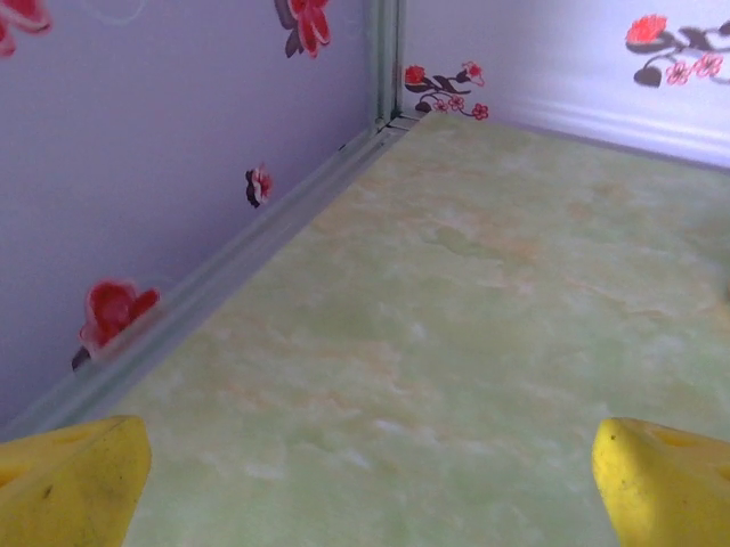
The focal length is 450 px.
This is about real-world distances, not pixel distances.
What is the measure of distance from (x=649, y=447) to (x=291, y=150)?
0.440 m

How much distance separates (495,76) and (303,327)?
0.374 metres

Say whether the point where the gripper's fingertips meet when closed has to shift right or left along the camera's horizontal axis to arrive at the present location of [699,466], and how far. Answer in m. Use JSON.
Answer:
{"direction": "right", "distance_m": 0.050}

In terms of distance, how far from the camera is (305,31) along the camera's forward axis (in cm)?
42.5

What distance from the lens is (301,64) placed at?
17.16 inches

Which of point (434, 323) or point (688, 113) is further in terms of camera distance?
point (688, 113)

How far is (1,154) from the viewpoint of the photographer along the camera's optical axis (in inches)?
9.73

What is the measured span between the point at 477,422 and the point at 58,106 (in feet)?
1.001

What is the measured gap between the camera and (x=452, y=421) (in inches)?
9.86

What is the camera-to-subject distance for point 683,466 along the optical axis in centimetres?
6.9

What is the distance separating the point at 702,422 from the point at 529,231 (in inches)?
6.93

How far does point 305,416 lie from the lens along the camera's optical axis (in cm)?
25.4

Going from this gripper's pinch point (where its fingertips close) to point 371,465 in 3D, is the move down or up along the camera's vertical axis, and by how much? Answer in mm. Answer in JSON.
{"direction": "down", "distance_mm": 71}

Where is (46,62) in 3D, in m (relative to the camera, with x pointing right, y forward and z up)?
(-0.180, 0.251, 0.119)

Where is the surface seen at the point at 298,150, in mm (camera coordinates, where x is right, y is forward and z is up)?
(-71, 477, 130)

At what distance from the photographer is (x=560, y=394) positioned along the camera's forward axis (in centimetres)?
26.0

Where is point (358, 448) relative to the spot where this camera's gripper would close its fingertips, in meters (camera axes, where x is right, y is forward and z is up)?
(-0.004, 0.145, -0.065)

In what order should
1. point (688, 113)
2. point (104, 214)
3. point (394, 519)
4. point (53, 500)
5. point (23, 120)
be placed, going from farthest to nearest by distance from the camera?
point (688, 113) > point (104, 214) > point (23, 120) > point (394, 519) > point (53, 500)

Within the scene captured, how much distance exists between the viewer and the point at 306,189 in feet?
1.529

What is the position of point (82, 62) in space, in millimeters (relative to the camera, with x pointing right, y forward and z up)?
(-170, 267, 127)

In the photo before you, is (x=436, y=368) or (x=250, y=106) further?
(x=250, y=106)

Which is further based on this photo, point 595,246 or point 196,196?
point 196,196

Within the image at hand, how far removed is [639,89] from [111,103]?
0.463 meters

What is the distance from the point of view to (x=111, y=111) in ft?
0.955

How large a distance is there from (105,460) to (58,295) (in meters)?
0.274

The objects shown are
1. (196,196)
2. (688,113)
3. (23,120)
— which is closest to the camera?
(23,120)

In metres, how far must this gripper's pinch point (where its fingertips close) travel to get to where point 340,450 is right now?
0.159
